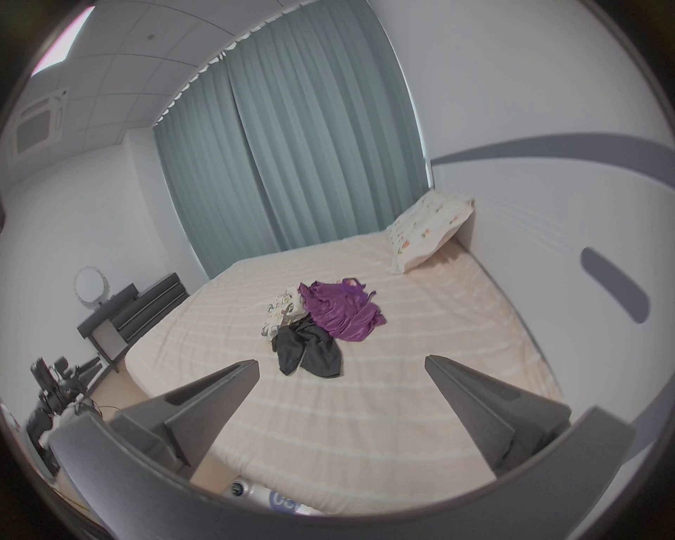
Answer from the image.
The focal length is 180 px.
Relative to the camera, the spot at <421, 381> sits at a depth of 35.1 centimeters.
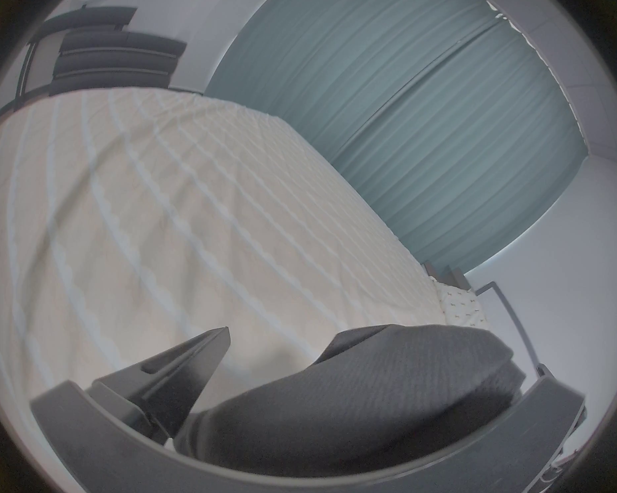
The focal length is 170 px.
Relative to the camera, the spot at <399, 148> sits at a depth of 114.1 centimeters.
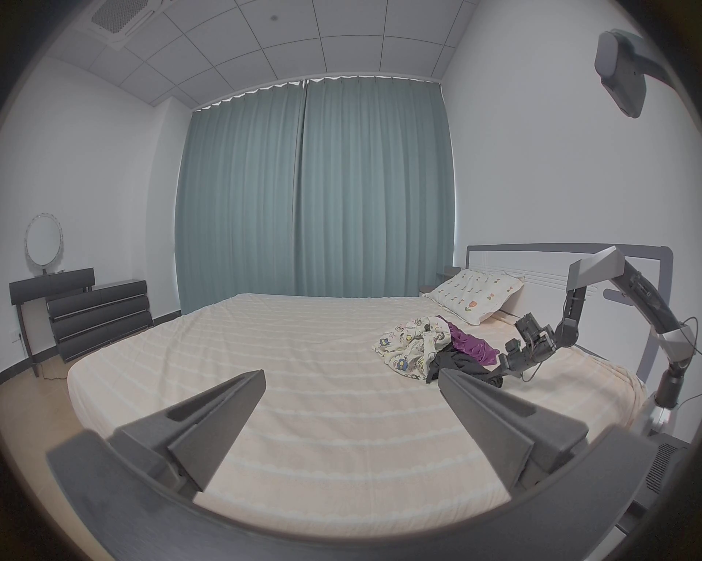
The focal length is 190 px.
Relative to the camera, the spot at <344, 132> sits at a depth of 169.3 centimeters.
